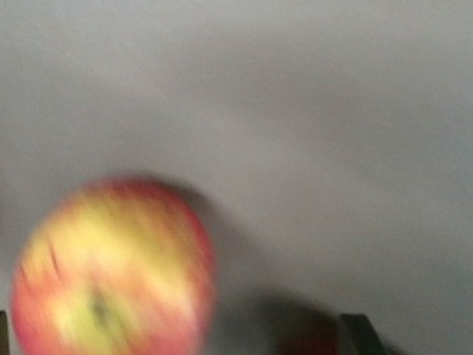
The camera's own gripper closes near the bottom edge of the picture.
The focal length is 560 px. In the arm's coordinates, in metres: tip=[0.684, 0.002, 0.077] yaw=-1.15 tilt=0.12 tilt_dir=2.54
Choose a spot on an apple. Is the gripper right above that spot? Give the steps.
Apple: pixel (114, 289)
Going straight down, the gripper lands at: (182, 313)
Gap right in the picture ≈ -0.021 m
Gap up in the picture ≈ 0.009 m
Picture right, in the arm's axes = (cos(yaw), sin(yaw)) = (cos(-1.15), sin(-1.15)) = (0.408, -0.913)
Picture up, in the arm's axes = (-sin(yaw), cos(yaw)) = (0.913, 0.408)
Move = gap right * picture right + gap up * picture up = -0.021 * (0.408, -0.913) + 0.009 * (0.913, 0.408) = (0.000, 0.023) m
New position = tip + move = (0.684, 0.002) + (0.000, 0.023) = (0.684, 0.025) m
Distance to move = sqrt(0.000^2 + 0.023^2) = 0.023 m
Lined up (within 0.02 m)? 0.023 >= 0.02, so no
